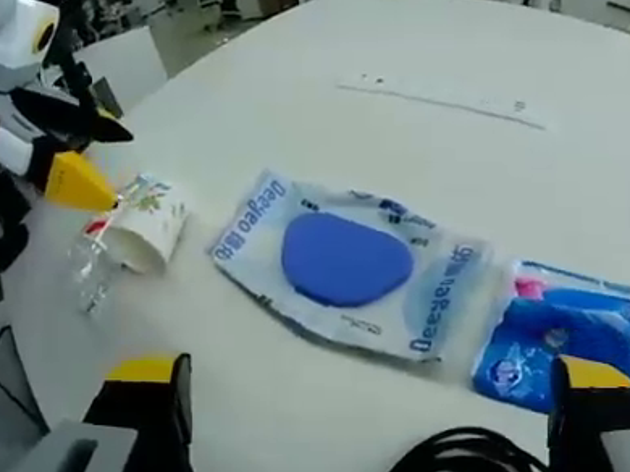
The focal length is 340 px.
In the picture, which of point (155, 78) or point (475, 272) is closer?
point (475, 272)

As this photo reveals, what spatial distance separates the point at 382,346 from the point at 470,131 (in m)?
0.261

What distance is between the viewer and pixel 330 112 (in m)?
0.420

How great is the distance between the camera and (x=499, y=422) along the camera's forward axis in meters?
0.168

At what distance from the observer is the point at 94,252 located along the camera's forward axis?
0.967 feet

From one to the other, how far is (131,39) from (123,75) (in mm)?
228

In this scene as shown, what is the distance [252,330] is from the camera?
255 mm

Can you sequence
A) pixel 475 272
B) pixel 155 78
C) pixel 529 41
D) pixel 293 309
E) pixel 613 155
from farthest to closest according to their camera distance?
pixel 155 78, pixel 529 41, pixel 613 155, pixel 293 309, pixel 475 272

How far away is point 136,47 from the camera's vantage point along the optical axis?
1.653 meters

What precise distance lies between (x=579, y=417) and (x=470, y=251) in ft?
0.596

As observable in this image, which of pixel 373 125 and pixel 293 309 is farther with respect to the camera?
pixel 373 125

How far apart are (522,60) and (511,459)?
1.809ft

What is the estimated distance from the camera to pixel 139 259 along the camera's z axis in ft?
1.045

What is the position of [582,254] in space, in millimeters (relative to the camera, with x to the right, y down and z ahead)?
(216, 20, 217)

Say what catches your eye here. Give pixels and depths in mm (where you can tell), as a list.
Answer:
- clear plastic bottle (92, 278)
- blue tissue pack (569, 335): 169 mm
- white table (609, 139): 280 mm
- printed paper cup (144, 222): 279 mm

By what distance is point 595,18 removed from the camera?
158.1cm

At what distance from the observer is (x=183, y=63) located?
3.081 meters

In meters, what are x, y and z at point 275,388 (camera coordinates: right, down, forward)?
(-0.030, 0.107, 0.222)
